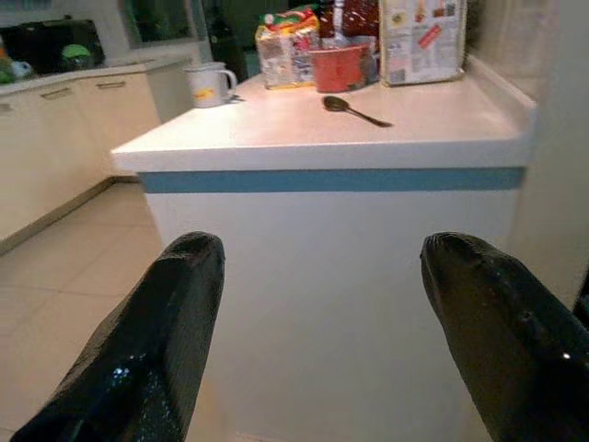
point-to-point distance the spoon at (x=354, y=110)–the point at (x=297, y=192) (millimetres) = 185
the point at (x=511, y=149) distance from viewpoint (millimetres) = 409
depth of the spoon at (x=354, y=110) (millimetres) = 603
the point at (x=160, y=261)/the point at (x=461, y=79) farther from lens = point at (x=461, y=79)
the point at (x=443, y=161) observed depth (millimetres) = 437
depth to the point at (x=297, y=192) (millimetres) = 524
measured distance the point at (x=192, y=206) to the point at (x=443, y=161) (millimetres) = 370
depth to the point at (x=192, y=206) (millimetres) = 588
